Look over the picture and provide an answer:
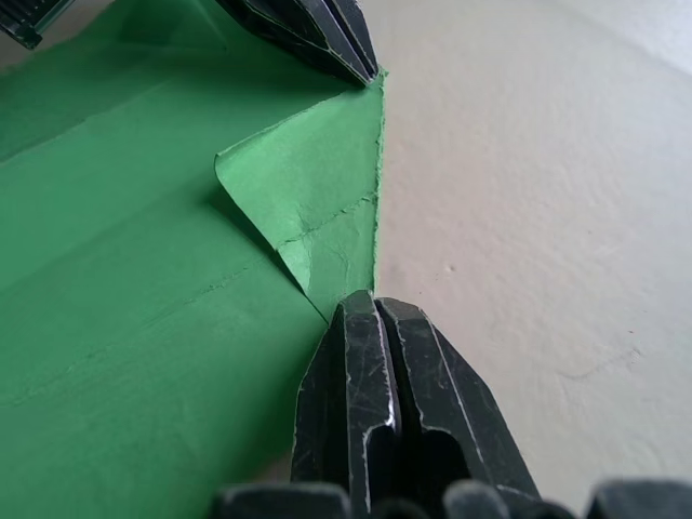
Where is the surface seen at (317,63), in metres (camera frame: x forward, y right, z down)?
(0.141, -0.010, -0.065)

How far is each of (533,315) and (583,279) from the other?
0.018 meters

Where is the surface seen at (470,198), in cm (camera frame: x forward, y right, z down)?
(12.2, 3.6, -1.7)

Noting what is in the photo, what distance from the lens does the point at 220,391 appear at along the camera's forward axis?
0.310ft

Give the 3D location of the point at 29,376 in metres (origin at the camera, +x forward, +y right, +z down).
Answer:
(0.099, -0.075, 0.029)

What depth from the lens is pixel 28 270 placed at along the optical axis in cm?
11.3

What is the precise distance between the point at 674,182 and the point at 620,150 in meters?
0.017

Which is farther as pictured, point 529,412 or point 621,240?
point 621,240

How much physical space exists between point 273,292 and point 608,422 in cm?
8.2

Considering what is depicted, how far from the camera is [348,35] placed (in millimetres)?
130

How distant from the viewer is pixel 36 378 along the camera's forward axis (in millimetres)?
99

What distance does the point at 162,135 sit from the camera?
14.0cm

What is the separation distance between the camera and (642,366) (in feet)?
0.319

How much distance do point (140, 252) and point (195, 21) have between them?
0.096m

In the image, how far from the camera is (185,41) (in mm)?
159

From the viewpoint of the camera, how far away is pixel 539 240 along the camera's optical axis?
0.115 meters

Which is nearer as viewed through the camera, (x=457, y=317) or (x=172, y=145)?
(x=457, y=317)

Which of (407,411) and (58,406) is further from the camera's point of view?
(58,406)

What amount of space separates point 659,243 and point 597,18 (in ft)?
0.323

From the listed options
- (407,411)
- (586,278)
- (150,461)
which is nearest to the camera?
(407,411)

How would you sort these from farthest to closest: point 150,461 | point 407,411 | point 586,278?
1. point 586,278
2. point 150,461
3. point 407,411

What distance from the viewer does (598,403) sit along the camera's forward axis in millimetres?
93
